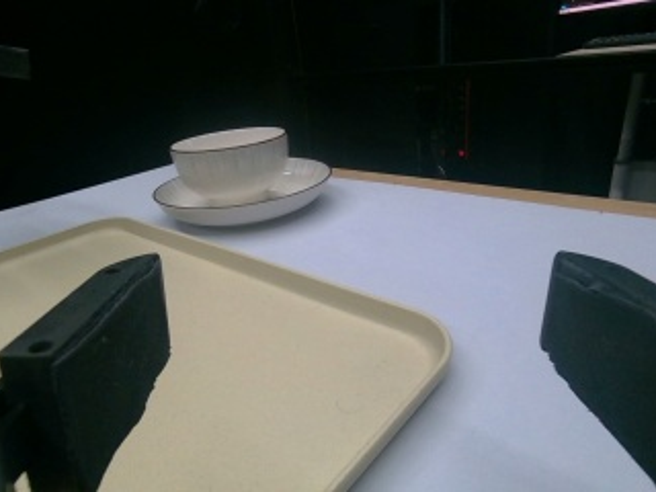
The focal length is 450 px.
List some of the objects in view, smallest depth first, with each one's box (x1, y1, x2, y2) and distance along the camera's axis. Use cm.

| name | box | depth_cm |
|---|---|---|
| white cup | [170, 127, 289, 205] | 40.4 |
| white saucer | [154, 158, 332, 225] | 48.8 |

